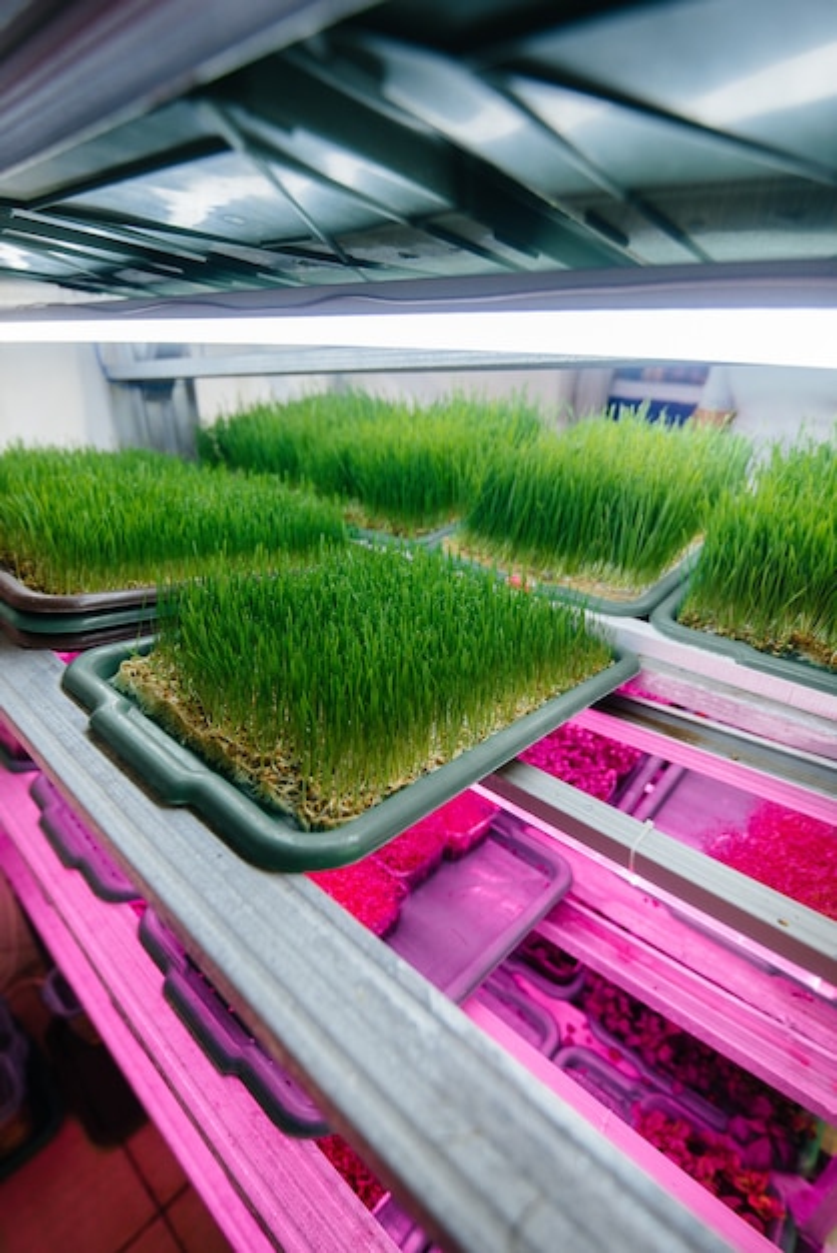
### Between the purple plastic tray located at (227, 1033) and the spot at (693, 1071), how far is it?
[A] 27.8 cm [B] 54.2 cm
B

### Which would the camera see as farther away: the spot at (801, 35) or the spot at (359, 757)?
[A] the spot at (359, 757) [B] the spot at (801, 35)
A

### What distance separates the purple plastic tray located at (227, 1033) from the camera?
[A] 37.2 cm [B] 62.8 cm
B

